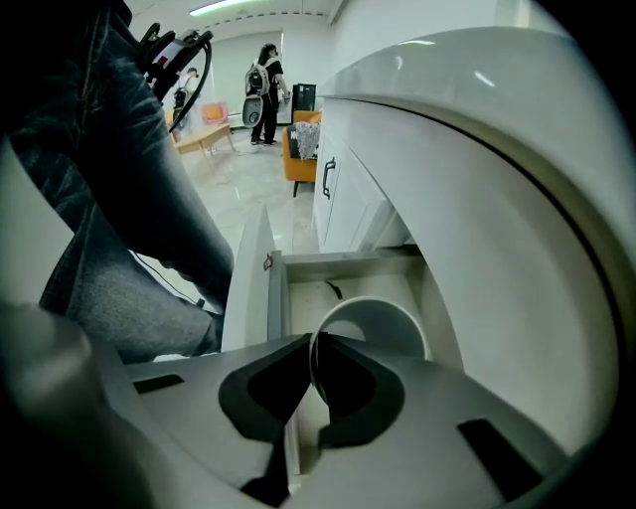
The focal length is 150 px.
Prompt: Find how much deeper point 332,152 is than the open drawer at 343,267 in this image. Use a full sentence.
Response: The camera's distance to point 332,152 is greater than its distance to the open drawer at 343,267 by 181 millimeters.

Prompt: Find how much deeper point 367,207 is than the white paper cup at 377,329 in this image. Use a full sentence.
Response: The camera's distance to point 367,207 is greater than its distance to the white paper cup at 377,329 by 90 millimeters.

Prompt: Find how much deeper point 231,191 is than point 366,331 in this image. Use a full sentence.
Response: The camera's distance to point 231,191 is greater than its distance to point 366,331 by 1116 millimeters.

